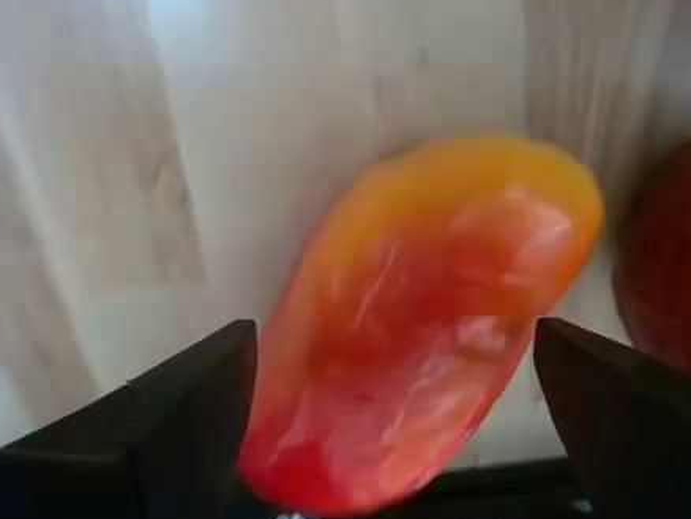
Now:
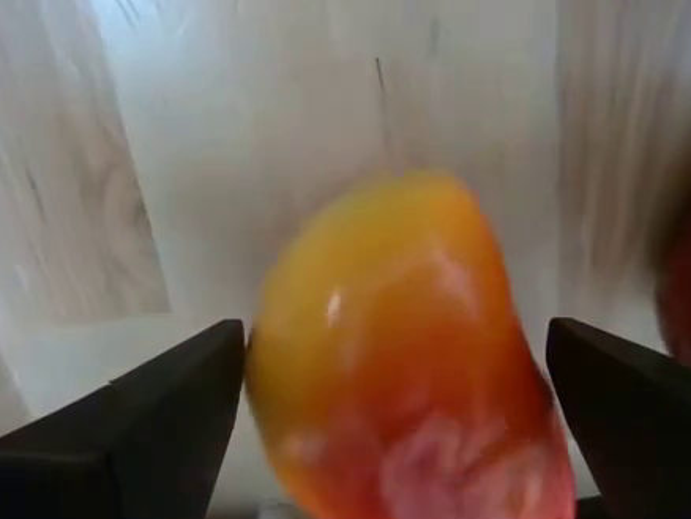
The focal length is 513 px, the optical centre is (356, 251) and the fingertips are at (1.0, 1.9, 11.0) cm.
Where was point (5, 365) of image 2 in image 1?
[72, 323]
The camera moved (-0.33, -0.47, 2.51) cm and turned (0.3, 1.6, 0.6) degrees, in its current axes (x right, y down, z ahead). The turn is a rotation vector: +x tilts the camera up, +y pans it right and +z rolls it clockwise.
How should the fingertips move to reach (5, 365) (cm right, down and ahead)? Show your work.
Match in image 1: (72, 323)
Lens distortion: small
Corrected for the turn = (72, 323) rotated by (-0.3, -1.6, -0.6) degrees = (54, 330)
Disparity in x = 54 - 5 = 49 px
Pixels from centre = 54 - 356 = -302 px
Depth = (focal length * move right - pixels from centre * move ahead) / disparity = (513 * (-0.33) - (-302) * 2.51) / 49 = (-169.29 - (-758.02)) / 49 = 588.73 / 49 = 12.0 cm
Right of the camera = (x - centre x) * depth / focal length = (5 - 356) * 12.0 / 513 = -8.2 cm
Down from the camera = (y - centre y) * depth / focal length = (365 - 251) * 12.0 / 513 = 2.7 cm
From the fingertips = (right, down, depth) - fingertips = (-8.2, 2.7, 12.0) - (1.0, 1.9, 11.0) = (-9.2, 0.8, 1.0) cm
Would the fingertips close on that exact spot? no
